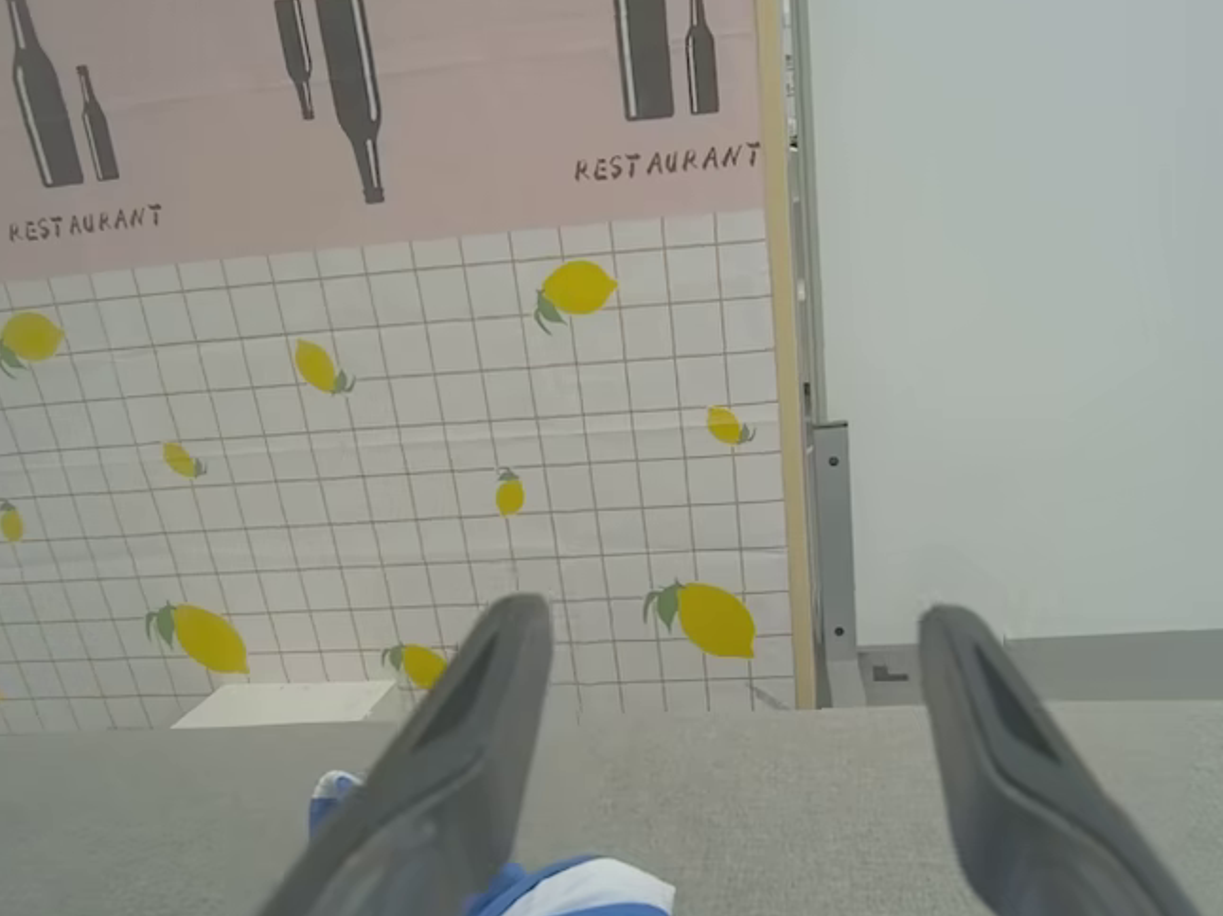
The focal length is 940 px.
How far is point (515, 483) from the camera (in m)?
0.97
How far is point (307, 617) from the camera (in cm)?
105.4
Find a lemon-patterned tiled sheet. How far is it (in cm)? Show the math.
Position in the image: (124, 491)
Endpoints: (221, 260), (251, 678)
Apparent size = √((251 - 221)² + (678 - 260)²) = 419 px
True size ≈ 46.6 cm
Depth = focal length · true size / apparent size = 940 · 46.6 / 419 = 104.5 cm
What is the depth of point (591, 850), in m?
0.38
